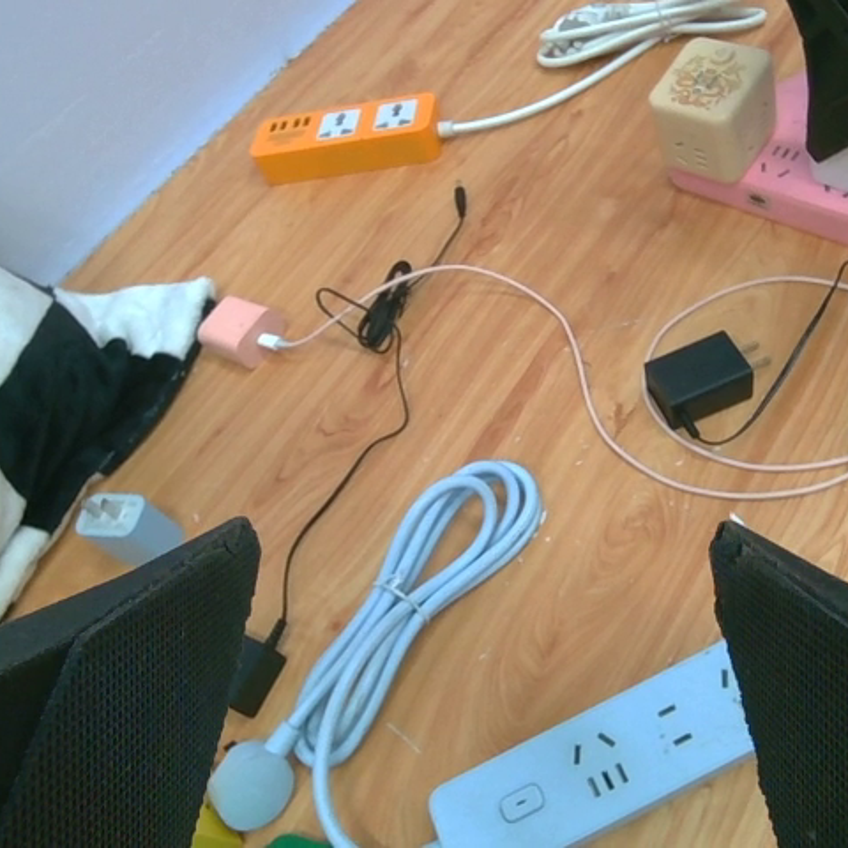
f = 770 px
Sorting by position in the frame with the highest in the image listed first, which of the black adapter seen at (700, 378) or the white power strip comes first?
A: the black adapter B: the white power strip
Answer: A
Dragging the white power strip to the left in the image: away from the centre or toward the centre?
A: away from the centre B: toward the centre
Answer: B
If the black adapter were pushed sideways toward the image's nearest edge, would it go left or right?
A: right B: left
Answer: A
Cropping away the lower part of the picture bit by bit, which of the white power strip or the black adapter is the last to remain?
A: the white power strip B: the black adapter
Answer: B
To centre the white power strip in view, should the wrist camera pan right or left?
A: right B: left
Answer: A
